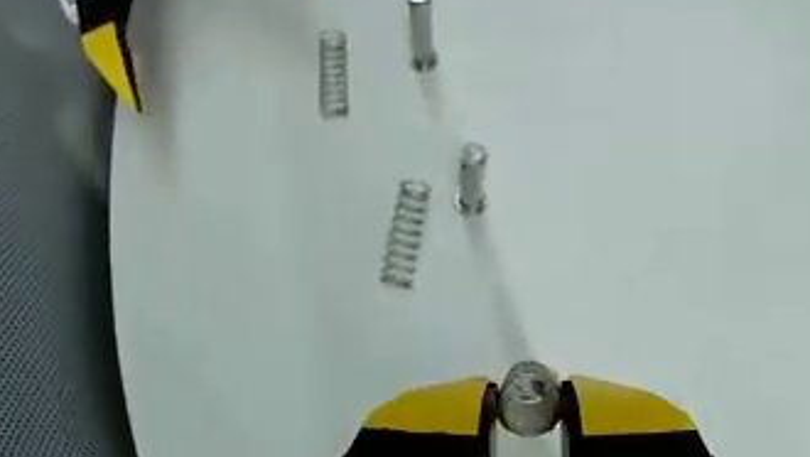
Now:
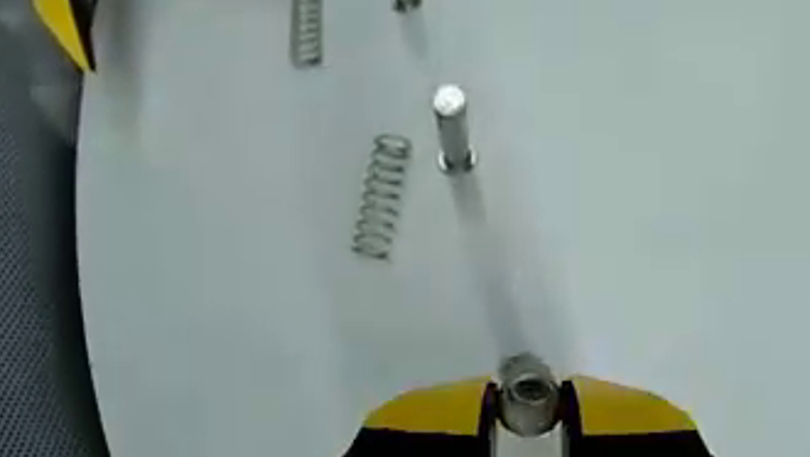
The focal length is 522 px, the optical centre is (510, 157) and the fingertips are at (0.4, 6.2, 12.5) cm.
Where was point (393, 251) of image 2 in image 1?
[415, 280]
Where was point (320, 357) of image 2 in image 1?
[347, 373]
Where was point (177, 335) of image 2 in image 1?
[212, 354]
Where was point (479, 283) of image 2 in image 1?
[491, 308]
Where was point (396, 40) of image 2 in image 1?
[415, 96]
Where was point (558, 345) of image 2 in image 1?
[557, 360]
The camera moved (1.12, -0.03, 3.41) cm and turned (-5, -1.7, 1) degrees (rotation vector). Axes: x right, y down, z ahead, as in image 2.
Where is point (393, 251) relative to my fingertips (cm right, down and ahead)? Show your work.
Same point in image 1: (415, 280)
Lens distortion: small
Without the rotation = (415, 280) rotated by (5, 1.7, -1) degrees = (434, 234)
Disparity in x = 434 − 393 = 41 px
Pixels from centre = 434 − 510 = -76 px
Depth = (focal length × move right − pixels from centre × move ahead) / disparity = (522 × 1.12 − (-76) × 3.41) / 41 = (584.64 − (-259.16)) / 41 = 843.8 / 41 = 20.6 cm
Right of the camera ≈ -4.8 cm
Down from the camera ≈ 3.8 cm
From the fingertips = (right, down, depth) − fingertips = (-4.8, 3.8, 20.6) − (0.4, 6.2, 12.5) = (-5.2, -2.4, 8.1) cm
Is that point where the fingertips would close? no
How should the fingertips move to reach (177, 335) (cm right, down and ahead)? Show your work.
Same point in image 1: (212, 354)
Lens distortion: too large to triangulate
Depth ≈ 19.1 cm
Right of the camera ≈ -15.1 cm
Down from the camera ≈ 8.1 cm
From the fingertips = (right, down, depth) − fingertips = (-15.1, 8.1, 19.1) − (0.4, 6.2, 12.5) = (-15.5, 1.9, 6.6) cm
Is that point where the fingertips would close? no
